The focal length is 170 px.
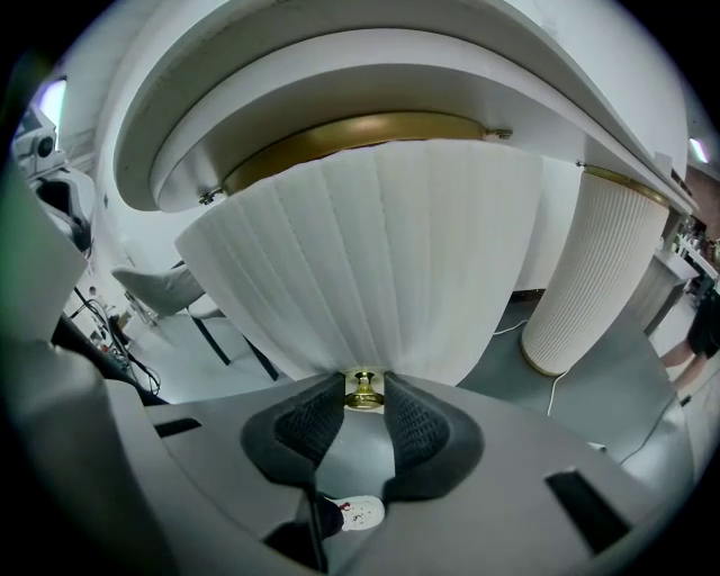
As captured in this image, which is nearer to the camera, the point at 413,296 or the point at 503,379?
the point at 413,296

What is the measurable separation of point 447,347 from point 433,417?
2.30 inches

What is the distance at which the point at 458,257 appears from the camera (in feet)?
0.268

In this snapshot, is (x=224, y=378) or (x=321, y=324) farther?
(x=224, y=378)

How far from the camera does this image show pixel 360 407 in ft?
0.328

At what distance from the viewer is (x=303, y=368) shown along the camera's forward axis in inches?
4.31

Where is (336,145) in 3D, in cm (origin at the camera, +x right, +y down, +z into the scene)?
(-1.6, -8.6, 8.3)

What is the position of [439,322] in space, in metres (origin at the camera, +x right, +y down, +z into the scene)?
(0.046, 0.020, 0.099)

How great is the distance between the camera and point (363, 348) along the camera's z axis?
0.328 feet

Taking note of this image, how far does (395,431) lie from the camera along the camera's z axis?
3.48 inches

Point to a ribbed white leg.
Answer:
(591, 270)

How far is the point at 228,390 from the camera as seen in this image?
0.723 m

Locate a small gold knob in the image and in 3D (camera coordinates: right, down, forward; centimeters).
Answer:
(363,389), at (0.0, 6.5, 10.2)

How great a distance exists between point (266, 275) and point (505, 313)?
1.026 metres

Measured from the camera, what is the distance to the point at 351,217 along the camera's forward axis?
0.221 feet

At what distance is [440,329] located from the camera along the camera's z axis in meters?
0.101

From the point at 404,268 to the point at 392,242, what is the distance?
1.5 cm

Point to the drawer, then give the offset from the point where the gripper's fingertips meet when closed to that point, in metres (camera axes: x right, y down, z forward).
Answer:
(361, 260), offset (0.006, -0.066, -0.029)

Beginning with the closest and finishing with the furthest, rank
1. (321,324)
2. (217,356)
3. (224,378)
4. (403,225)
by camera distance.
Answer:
(403,225)
(321,324)
(224,378)
(217,356)

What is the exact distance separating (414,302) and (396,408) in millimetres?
66
